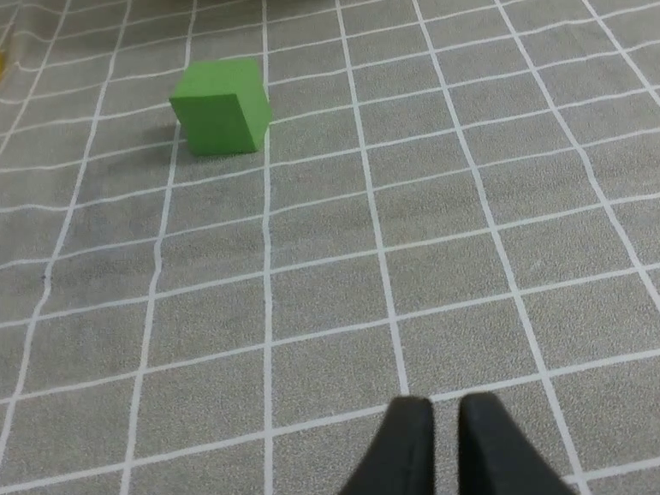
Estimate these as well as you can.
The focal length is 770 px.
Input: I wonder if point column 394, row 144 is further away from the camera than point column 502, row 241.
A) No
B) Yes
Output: B
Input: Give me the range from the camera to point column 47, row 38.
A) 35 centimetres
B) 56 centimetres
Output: B
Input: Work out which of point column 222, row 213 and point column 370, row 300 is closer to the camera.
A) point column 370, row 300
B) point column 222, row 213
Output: A
